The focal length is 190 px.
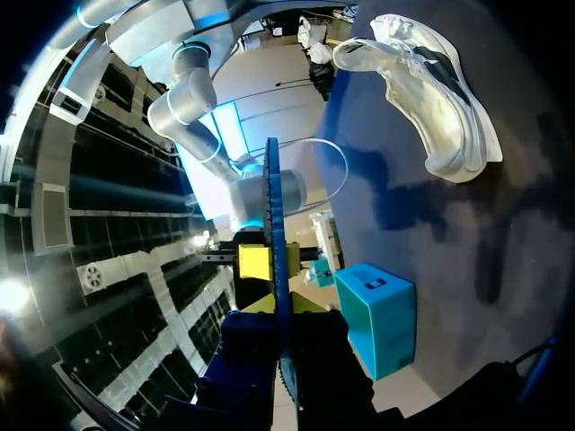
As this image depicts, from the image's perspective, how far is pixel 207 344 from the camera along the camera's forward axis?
417.2 centimetres

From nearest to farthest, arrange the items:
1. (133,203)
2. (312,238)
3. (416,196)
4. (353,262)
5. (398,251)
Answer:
1. (416,196)
2. (398,251)
3. (353,262)
4. (312,238)
5. (133,203)

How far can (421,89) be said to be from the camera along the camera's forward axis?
16.9 cm

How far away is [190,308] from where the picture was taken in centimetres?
408.4

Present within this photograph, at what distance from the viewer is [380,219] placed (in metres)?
0.52

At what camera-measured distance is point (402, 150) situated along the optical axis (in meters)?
0.33

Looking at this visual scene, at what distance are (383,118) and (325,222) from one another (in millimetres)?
1770

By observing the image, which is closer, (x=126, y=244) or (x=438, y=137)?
(x=438, y=137)

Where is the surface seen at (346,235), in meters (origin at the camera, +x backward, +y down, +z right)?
(-0.901, 0.078, 0.297)

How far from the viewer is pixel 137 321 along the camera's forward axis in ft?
7.89

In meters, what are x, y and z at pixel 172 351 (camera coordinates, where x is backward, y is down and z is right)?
(-2.938, 2.968, -2.543)

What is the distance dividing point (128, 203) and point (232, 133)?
124.76 inches

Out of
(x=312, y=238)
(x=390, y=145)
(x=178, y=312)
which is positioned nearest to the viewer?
(x=390, y=145)

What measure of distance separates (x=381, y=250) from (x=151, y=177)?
4.93m

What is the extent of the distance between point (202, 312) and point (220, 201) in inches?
166.97

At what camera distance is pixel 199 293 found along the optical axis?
4.66m

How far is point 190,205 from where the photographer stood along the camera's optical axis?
5.12 metres

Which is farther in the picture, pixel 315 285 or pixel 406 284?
pixel 315 285

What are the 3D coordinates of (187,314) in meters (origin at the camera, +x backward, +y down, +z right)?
(-3.909, 2.402, -2.494)

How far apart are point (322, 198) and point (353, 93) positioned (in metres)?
1.93

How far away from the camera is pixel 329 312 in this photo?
0.262ft

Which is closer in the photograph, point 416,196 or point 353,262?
point 416,196

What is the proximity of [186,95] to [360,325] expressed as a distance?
1042 mm
